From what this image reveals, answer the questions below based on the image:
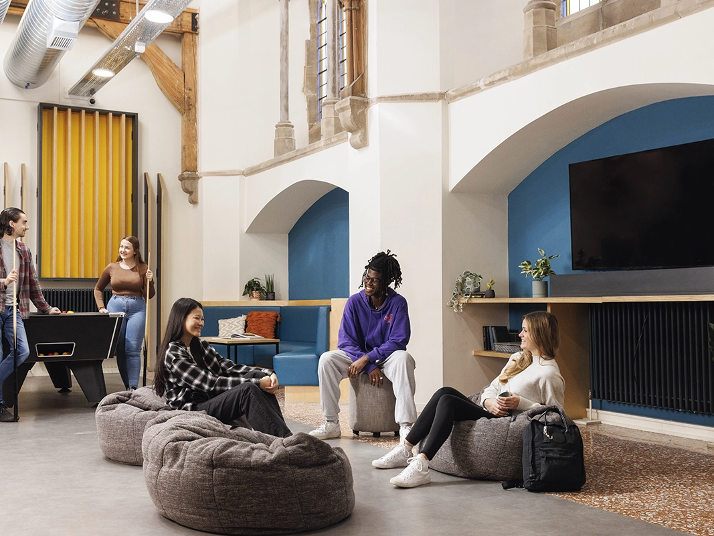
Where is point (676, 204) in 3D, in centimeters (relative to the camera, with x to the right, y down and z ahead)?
(225, -44, 537)

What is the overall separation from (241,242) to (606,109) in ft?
17.9

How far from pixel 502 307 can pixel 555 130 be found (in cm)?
171

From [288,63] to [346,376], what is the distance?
6.32 m

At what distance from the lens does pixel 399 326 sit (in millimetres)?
4993

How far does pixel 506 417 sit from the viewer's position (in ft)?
12.5

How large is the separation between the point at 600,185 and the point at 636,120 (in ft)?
1.79

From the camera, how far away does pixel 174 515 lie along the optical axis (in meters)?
3.00

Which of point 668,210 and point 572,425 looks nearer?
point 572,425

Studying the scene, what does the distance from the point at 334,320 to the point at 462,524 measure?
4372mm

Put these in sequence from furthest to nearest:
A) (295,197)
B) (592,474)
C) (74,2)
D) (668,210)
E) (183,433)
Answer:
(295,197), (74,2), (668,210), (592,474), (183,433)

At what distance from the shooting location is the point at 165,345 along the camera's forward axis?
12.4 feet

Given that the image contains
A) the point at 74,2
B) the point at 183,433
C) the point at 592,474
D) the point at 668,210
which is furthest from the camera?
the point at 74,2

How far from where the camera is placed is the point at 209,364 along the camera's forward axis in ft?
13.0

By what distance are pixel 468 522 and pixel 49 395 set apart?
5.56 meters

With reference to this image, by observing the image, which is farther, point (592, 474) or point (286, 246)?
point (286, 246)

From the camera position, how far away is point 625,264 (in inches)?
227

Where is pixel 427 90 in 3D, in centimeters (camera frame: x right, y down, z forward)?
(62, -158, 676)

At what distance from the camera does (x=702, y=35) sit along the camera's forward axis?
4.63 metres

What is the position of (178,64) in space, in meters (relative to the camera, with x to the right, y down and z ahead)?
(-2.45, -2.78, 10.36)

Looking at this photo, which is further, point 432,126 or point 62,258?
point 62,258

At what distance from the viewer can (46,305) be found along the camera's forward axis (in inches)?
243

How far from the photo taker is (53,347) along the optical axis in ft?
20.1
